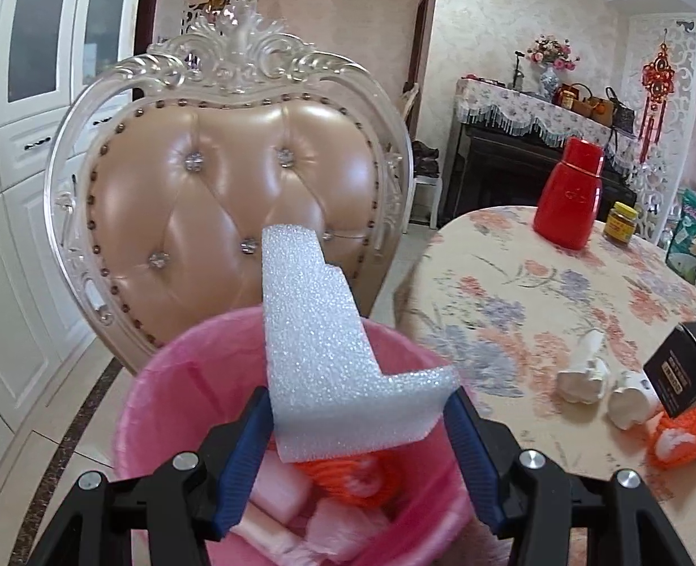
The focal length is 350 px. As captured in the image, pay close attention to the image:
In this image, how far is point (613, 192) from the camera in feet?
6.751

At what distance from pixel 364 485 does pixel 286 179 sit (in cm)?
36.8

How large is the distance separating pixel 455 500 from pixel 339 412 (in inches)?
4.89

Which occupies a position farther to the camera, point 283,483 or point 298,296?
point 283,483

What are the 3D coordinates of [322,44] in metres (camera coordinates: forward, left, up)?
(3.225, 0.305, 2.660)

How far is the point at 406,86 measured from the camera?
3318mm

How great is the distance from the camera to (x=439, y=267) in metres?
0.479

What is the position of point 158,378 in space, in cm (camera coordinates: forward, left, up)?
(22.1, 13.8, -6.7)

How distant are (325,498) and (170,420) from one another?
171 millimetres

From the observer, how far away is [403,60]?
3234 mm

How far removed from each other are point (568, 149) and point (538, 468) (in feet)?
2.440

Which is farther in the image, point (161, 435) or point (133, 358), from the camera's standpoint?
point (133, 358)

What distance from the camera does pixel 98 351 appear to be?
1.201 meters

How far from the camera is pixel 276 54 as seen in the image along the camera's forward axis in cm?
41.6

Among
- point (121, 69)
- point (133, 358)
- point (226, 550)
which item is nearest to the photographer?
point (226, 550)

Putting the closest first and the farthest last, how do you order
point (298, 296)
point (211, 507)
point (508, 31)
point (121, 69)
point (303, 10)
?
point (211, 507) → point (298, 296) → point (121, 69) → point (508, 31) → point (303, 10)

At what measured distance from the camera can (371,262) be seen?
0.579 metres

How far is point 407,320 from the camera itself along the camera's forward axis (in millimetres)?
389

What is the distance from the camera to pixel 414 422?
10.7cm

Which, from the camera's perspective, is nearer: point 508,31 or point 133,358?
point 133,358

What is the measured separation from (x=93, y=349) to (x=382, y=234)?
1.377 meters

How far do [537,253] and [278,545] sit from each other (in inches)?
24.03

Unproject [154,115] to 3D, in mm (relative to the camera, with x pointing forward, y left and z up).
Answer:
(353, 242, 213)
